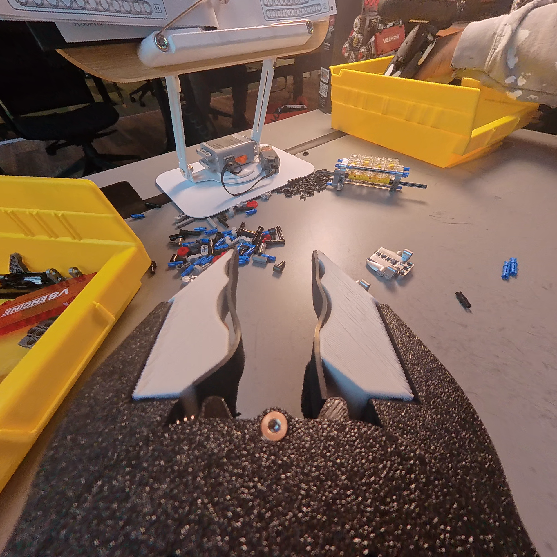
The estimated depth of the spot at pixel (506, 395) from the camera is 16 cm.
The spot at pixel (387, 489) sits 4 cm from the camera.
Seen from the camera, the spot at pixel (546, 411) lies further off than the spot at pixel (156, 337) by about 8 cm.
Comparing how far the spot at pixel (128, 233) and the spot at pixel (545, 32) are from the camera, the nearer is the spot at pixel (128, 233).
